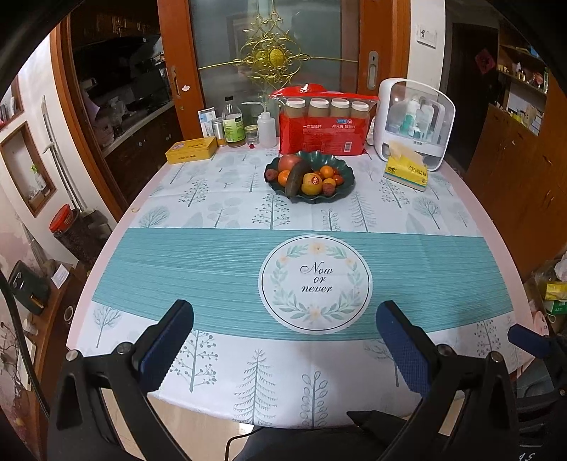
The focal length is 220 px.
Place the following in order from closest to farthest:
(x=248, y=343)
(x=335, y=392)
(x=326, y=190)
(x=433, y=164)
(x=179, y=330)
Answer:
1. (x=179, y=330)
2. (x=335, y=392)
3. (x=248, y=343)
4. (x=326, y=190)
5. (x=433, y=164)

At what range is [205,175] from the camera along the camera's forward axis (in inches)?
25.02

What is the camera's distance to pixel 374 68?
1.845ft

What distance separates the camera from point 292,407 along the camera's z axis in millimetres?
240

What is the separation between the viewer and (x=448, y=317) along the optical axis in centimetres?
30.2

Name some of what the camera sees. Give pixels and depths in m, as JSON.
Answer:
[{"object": "teal-banded tablecloth", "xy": [213, 269], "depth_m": 0.403}, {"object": "red apple", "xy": [289, 161], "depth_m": 0.550}, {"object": "yellow tissue pack", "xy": [406, 172], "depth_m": 0.536}, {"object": "dark cucumber", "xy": [296, 178], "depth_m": 0.493}, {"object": "yellow tin", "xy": [191, 151], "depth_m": 0.684}, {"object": "dark green scalloped bowl", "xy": [340, 165], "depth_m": 0.600}]

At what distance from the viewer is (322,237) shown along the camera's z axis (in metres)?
0.445

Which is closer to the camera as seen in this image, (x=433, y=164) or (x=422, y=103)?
(x=422, y=103)

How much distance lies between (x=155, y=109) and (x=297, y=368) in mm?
2292

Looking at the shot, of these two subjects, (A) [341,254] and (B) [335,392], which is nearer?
(B) [335,392]

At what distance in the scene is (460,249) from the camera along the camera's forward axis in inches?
15.68

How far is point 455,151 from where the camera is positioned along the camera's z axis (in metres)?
1.944

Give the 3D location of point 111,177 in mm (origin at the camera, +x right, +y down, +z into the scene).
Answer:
(-1086, -403, 1032)

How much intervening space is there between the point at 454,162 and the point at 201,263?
2996 mm

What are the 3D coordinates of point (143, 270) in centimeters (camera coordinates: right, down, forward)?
(-30.3, 6.5, 40.5)

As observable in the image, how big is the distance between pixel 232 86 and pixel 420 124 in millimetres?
700

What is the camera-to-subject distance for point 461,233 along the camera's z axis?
0.432 m

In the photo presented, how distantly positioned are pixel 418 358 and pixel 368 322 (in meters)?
0.286
